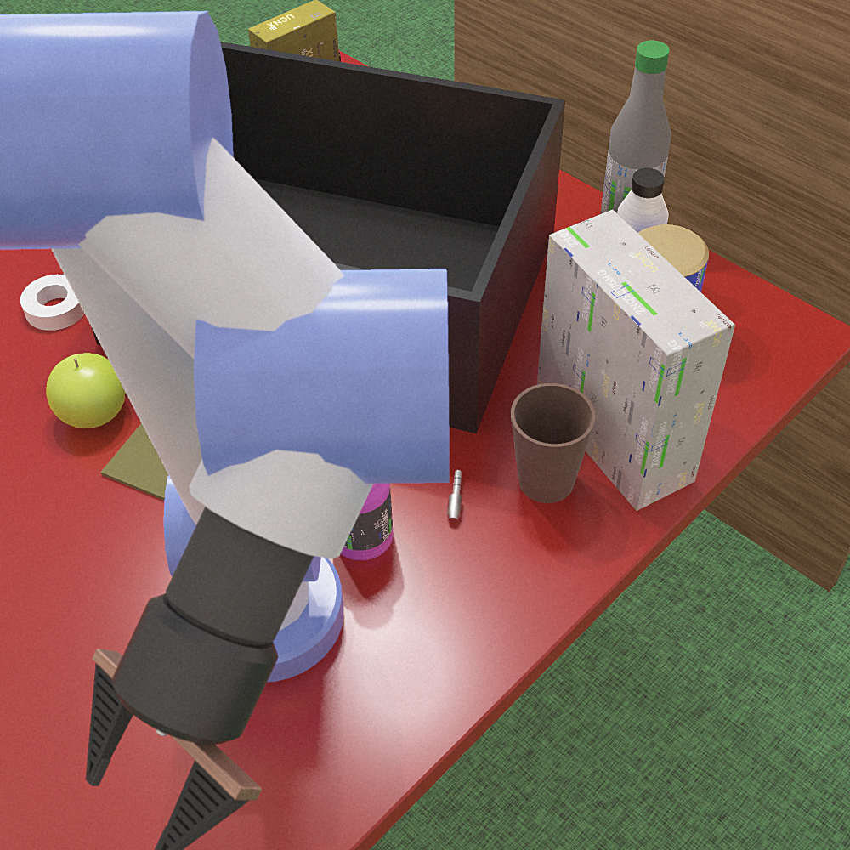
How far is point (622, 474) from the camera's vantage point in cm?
103.2

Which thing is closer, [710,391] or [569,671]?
[710,391]

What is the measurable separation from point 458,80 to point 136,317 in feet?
4.537

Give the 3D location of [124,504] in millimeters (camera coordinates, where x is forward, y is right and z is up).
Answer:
(1051, -270, -71)

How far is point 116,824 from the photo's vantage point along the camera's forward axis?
0.861m

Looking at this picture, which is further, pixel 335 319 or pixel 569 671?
pixel 569 671

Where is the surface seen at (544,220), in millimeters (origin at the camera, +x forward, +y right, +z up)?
(1197, 122, 209)

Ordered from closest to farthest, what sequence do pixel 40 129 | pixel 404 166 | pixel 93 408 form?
pixel 40 129, pixel 93 408, pixel 404 166

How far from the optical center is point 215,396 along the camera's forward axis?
1.544 feet

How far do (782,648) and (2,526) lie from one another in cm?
125.9

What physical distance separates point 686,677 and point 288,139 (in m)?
1.036

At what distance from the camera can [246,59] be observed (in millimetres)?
1225

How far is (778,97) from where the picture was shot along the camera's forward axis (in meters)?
1.427

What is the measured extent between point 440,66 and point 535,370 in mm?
1946

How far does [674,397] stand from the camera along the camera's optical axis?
0.933 metres

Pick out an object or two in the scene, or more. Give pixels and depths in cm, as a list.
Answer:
- plug [455, 500]: 103.2 cm
- cup [550, 424]: 104.1 cm

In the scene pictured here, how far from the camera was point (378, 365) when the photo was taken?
46.8 cm

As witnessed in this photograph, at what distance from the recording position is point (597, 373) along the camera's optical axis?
39.26 inches
